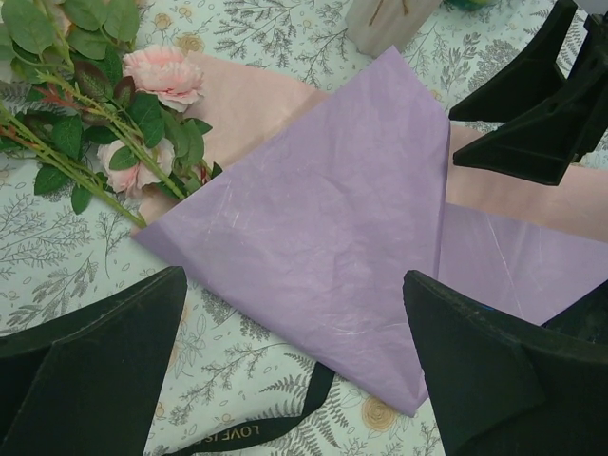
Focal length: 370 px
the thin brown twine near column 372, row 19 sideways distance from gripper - 80 mm to the right
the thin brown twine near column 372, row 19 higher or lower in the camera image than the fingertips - higher
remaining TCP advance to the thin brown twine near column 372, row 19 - 340 mm
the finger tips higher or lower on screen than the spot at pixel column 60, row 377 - higher
